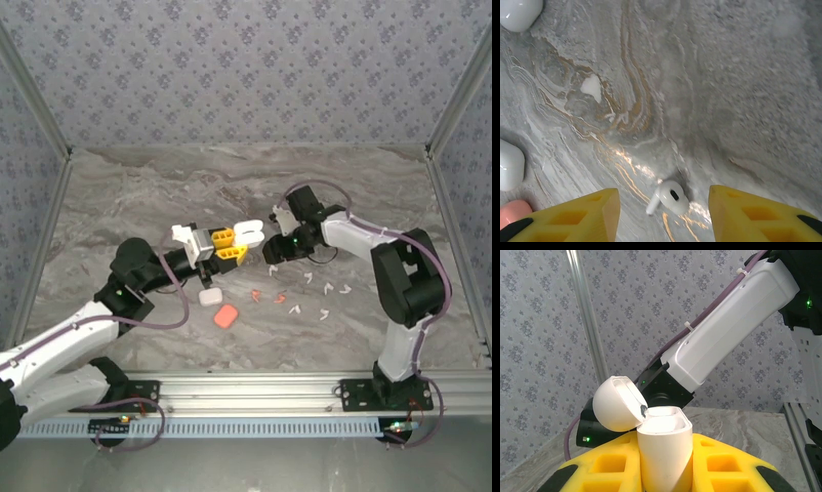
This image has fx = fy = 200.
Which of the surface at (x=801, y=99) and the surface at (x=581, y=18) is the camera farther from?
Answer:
surface at (x=581, y=18)
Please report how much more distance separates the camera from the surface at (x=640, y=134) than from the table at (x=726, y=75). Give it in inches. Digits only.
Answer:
1.0
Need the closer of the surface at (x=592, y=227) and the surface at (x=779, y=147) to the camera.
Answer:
surface at (x=592, y=227)
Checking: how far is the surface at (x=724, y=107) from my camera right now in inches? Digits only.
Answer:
4.4
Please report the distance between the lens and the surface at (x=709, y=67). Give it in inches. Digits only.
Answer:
4.4
